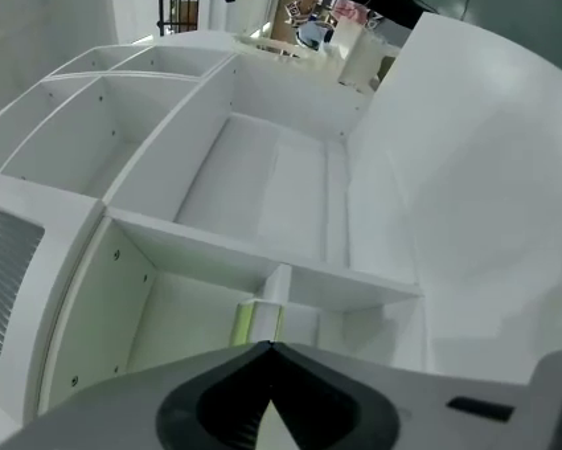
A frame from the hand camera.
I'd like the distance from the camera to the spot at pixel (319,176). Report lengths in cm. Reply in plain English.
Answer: From where the picture was taken, the spot at pixel (319,176) is about 72.1 centimetres away.
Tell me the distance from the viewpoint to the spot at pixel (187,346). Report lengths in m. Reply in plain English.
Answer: From the lens, the spot at pixel (187,346) is about 0.340 metres away.
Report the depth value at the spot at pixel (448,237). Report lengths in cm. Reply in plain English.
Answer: Along the camera's viewing axis, the spot at pixel (448,237) is 27.8 centimetres out.
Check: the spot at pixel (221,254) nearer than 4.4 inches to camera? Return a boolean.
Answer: false
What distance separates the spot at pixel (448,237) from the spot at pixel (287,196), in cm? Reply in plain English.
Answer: Measured in 3D, the distance from the spot at pixel (448,237) to the spot at pixel (287,196) is 44.9 centimetres.
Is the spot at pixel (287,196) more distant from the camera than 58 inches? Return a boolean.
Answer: false
